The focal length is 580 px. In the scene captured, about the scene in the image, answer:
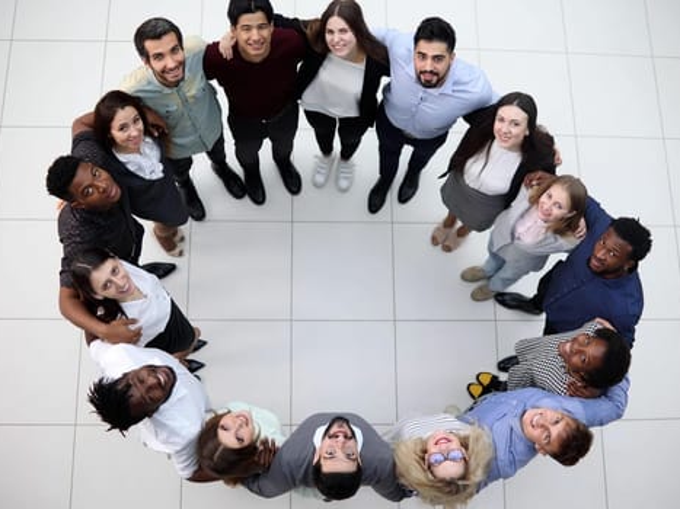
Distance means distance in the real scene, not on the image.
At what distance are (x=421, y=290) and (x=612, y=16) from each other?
243 centimetres

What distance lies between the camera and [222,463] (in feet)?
6.89

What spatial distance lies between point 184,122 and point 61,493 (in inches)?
79.7

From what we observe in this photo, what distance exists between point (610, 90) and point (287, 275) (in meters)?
2.50

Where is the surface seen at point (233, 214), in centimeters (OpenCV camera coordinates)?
(-64, -24, 351)

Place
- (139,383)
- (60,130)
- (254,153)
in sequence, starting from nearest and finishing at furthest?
(139,383) < (254,153) < (60,130)

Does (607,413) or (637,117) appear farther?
(637,117)

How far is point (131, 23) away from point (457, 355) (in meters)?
2.97

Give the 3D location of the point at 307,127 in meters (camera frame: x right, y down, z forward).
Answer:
(-0.20, -0.81, 3.70)

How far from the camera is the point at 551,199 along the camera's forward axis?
2.31 meters

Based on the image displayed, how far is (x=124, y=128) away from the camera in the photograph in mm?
2265

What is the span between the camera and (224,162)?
3264 mm

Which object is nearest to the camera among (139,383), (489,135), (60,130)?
(139,383)

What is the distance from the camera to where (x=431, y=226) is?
353 cm

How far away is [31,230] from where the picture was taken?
3453mm

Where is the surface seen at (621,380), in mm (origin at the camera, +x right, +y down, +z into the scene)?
(1092, 489, 2205)

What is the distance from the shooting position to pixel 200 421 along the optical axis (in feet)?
7.39

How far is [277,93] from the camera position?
8.58 feet

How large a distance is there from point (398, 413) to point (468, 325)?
66 cm

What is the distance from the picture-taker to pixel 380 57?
8.07 ft

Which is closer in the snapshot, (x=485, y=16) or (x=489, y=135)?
(x=489, y=135)

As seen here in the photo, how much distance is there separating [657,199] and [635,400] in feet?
4.22

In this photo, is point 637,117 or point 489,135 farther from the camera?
point 637,117
